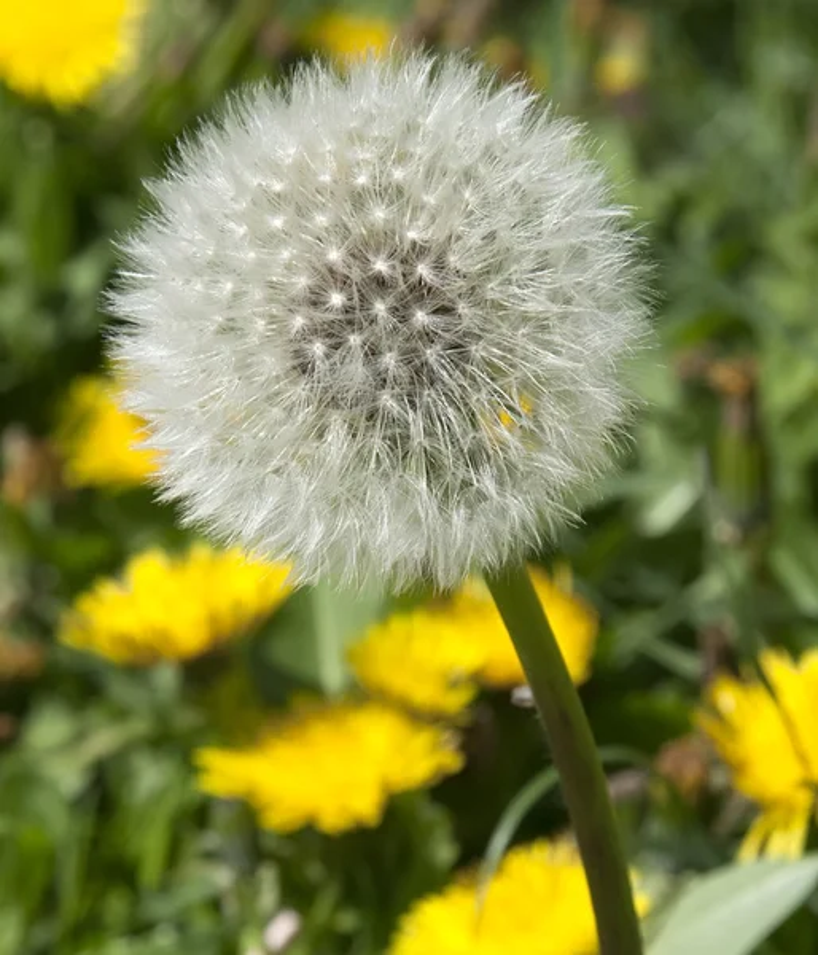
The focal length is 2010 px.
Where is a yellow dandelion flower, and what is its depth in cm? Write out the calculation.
Pixel: (330, 764)
Opposite edges: (199, 783), (454, 745)
Apparent size = √((454 − 199)² + (783 − 745)²) = 258 px
True size ≈ 3.3 cm
Distance from the camera = focal length × true size ÷ apparent size = 2010 × 3.3 ÷ 258 = 25.7 cm
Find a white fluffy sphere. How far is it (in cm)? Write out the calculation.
Pixel: (379, 322)
Opposite edges: (298, 575), (470, 64)
Apparent size = √((470 − 298)² + (575 − 64)²) = 539 px
True size ≈ 5.2 cm
Distance from the camera = focal length × true size ÷ apparent size = 2010 × 5.2 ÷ 539 = 19.4 cm
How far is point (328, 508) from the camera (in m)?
0.190
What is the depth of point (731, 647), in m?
0.278
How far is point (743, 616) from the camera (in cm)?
28.1
